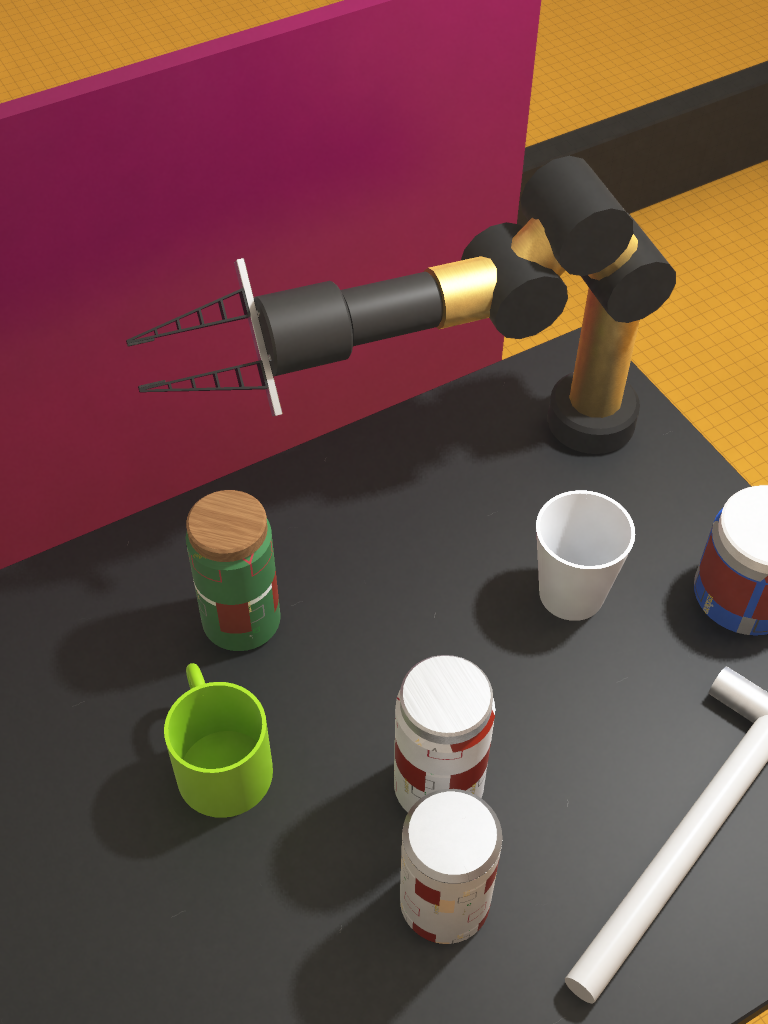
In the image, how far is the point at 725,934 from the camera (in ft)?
3.01

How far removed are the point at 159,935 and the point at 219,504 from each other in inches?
12.55

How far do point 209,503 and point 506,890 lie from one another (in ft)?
1.20

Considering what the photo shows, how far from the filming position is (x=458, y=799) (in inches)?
33.45

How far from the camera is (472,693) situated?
87.5 cm

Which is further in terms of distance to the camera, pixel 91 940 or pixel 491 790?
pixel 491 790

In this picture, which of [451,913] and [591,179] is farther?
[591,179]

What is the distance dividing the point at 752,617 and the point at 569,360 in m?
0.35

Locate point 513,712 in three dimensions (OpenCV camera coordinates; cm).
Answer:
(10.5, 16.2, 102.8)

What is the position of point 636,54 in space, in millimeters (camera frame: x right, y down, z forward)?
(582, -1055, 2930)

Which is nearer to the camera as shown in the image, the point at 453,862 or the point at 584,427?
the point at 453,862

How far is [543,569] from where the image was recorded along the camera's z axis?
41.09 inches

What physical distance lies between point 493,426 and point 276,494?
0.723ft

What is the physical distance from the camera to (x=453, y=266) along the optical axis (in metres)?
1.00

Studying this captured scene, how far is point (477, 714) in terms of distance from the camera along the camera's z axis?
34.05 inches

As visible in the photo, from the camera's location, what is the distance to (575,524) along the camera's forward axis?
1.07 m

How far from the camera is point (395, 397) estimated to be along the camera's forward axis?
4.933ft
